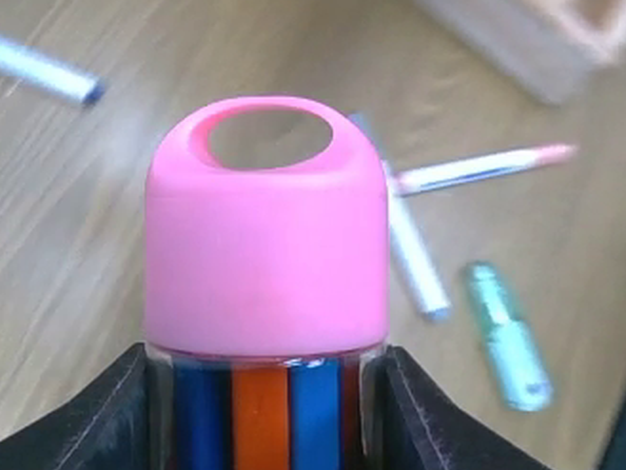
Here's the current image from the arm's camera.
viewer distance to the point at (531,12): 16.7 in
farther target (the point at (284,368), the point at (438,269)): the point at (438,269)
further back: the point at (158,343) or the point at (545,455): the point at (545,455)
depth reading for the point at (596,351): 17.4 in
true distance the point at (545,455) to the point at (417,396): 13.3 in
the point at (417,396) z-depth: 4.4 in
